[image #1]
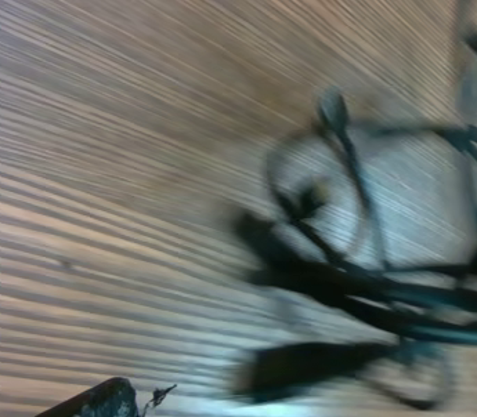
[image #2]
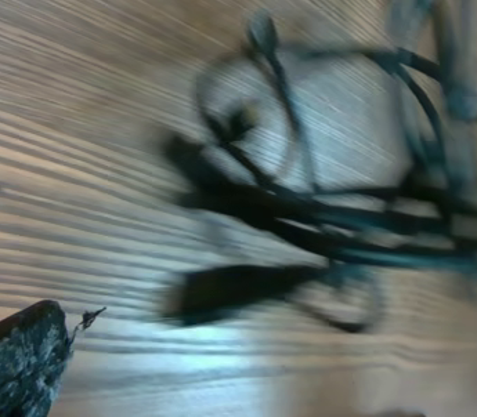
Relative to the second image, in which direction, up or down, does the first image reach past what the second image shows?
up
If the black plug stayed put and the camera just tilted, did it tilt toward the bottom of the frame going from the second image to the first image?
no
